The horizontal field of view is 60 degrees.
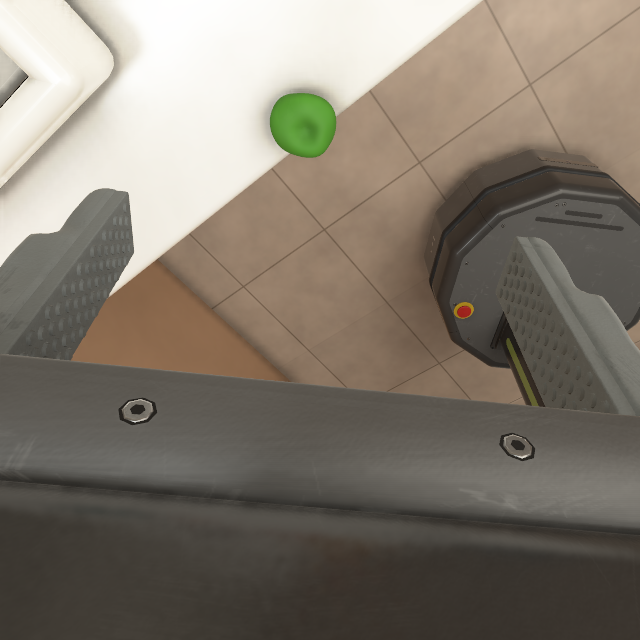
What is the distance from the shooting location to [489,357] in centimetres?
140.8

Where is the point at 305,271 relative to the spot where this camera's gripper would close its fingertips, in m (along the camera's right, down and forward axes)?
(-0.042, -0.116, 1.404)

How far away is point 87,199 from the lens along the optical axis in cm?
14.6

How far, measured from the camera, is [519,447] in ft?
0.240

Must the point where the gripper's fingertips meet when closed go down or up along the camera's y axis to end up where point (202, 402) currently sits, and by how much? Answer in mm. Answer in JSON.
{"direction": "down", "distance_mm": 34}

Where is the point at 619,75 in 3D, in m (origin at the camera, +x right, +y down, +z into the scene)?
(0.684, -0.558, 1.251)

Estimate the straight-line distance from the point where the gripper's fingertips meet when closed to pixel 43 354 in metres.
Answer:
0.082

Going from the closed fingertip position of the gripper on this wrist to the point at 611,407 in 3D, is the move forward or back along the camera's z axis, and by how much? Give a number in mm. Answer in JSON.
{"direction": "back", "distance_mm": 58}

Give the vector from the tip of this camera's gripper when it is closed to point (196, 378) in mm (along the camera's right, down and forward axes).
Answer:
(-18, 31, -85)

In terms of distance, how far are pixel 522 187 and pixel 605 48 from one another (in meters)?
0.370

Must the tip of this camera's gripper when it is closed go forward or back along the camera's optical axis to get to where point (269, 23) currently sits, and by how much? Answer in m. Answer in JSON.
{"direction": "forward", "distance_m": 0.257}

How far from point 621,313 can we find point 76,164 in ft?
4.154

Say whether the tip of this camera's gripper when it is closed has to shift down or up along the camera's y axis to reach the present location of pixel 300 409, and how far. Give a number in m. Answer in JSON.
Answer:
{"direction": "down", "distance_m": 0.035}

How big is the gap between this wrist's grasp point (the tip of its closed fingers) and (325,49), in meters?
0.328

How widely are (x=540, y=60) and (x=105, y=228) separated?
134.9 centimetres

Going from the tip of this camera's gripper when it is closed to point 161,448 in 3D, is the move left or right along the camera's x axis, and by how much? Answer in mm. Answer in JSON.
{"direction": "left", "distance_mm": 20}

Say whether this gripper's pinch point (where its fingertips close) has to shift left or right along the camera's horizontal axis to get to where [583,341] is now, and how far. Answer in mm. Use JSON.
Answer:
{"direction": "right", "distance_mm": 57}

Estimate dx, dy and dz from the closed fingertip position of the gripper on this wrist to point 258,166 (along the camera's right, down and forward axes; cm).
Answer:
(-5.5, -11.4, 32.3)

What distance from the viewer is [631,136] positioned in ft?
4.370

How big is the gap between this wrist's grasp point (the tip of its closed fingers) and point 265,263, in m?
1.405
